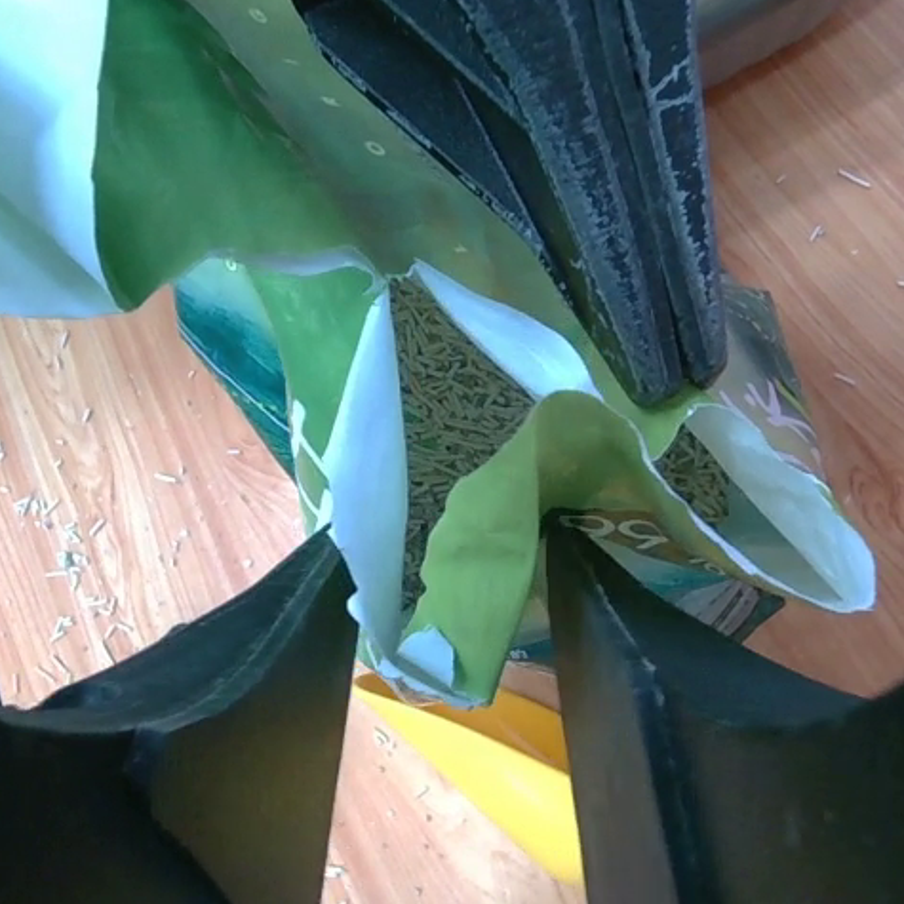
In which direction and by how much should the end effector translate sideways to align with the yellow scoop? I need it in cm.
right 1.8
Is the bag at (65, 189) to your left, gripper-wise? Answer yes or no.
yes
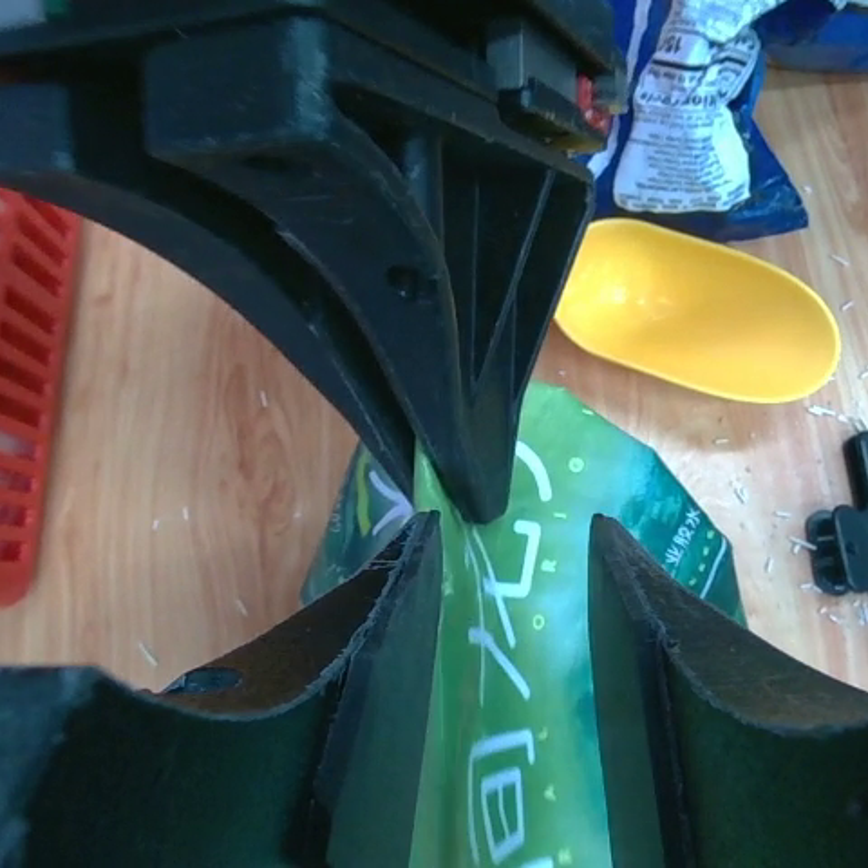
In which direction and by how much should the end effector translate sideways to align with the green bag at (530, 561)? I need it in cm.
right 0.4
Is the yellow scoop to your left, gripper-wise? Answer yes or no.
no
